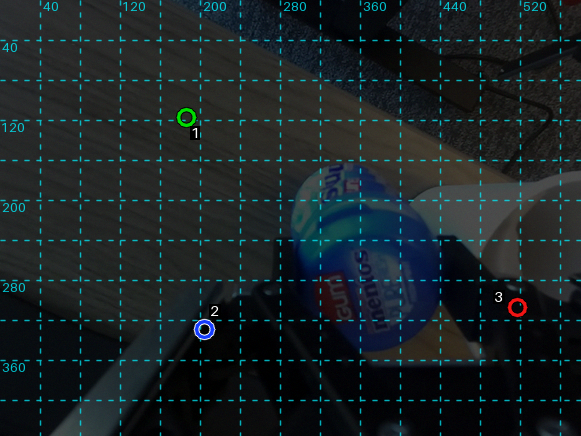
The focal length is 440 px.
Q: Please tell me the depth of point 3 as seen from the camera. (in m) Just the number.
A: 0.116
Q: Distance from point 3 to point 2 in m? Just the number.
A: 0.081
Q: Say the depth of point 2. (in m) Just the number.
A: 0.107
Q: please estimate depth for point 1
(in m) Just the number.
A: 0.257
